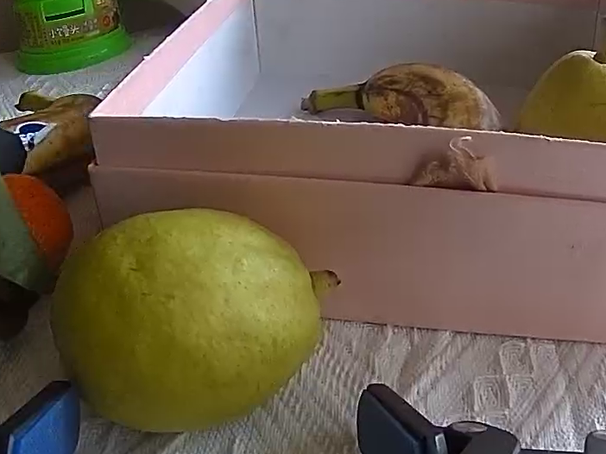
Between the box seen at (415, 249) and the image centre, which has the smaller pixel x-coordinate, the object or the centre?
The centre
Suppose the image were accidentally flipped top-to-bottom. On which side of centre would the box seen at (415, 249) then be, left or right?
Right
